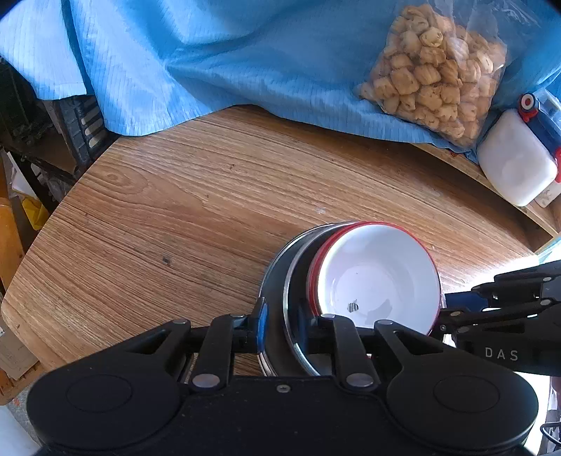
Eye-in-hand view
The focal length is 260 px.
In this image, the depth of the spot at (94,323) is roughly 0.17 m.
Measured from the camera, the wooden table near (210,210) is 0.25 m away.
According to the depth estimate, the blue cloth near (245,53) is 0.29 m from the camera.
